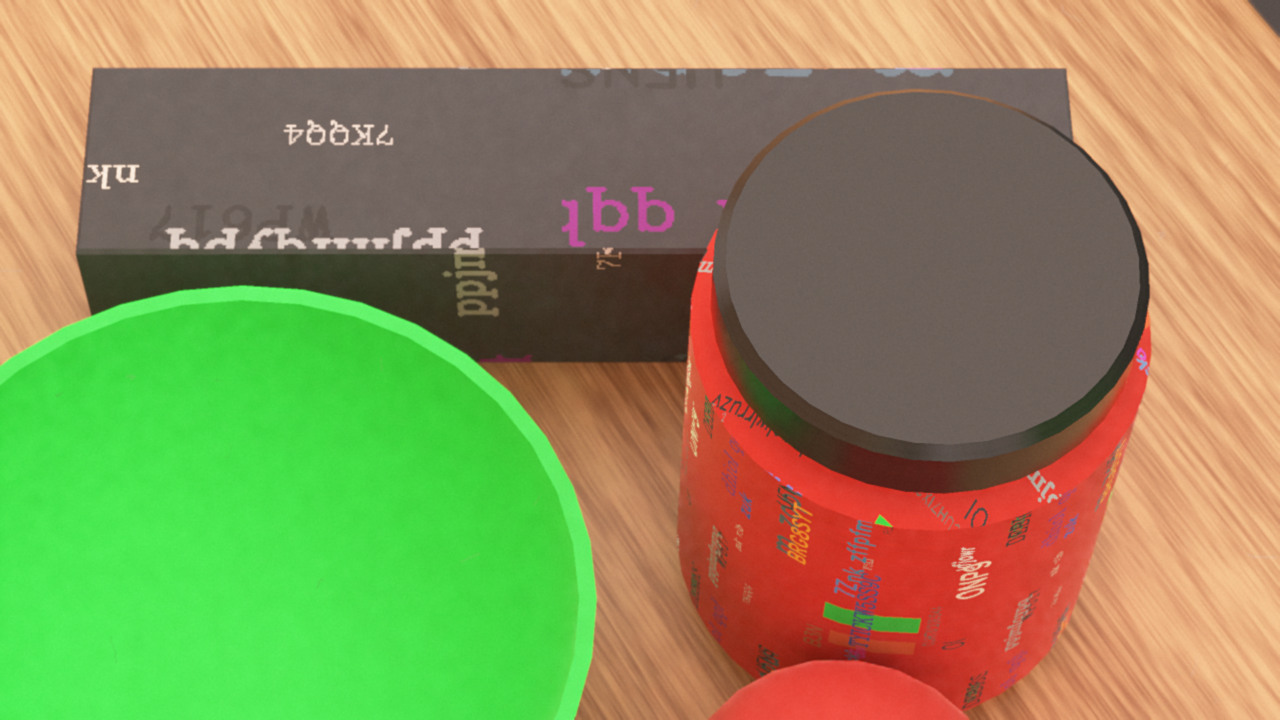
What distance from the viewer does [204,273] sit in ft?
1.94

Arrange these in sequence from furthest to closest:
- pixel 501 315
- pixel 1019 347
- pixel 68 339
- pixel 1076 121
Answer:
pixel 1076 121, pixel 501 315, pixel 68 339, pixel 1019 347

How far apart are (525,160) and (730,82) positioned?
4.4 cm

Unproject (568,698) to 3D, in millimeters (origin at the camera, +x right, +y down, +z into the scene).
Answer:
(-12, 57, 531)

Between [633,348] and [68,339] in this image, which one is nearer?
[68,339]

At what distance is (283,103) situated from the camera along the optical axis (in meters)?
0.60

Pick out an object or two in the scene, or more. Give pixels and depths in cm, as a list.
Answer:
- jar (909, 391): 50.1 cm

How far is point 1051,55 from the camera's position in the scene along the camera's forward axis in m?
0.66

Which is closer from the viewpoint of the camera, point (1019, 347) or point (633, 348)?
point (1019, 347)

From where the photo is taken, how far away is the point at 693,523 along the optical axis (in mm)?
568

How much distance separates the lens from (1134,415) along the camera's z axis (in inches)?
20.58

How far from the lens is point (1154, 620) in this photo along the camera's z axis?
0.60 metres

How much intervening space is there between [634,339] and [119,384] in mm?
102

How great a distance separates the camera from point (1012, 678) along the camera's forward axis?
580 millimetres

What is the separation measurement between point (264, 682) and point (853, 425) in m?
0.14

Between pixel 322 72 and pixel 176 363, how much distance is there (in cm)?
6.7

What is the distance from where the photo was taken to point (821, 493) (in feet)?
1.68

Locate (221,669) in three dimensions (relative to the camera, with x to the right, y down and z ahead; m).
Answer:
(-0.078, 0.058, 0.584)
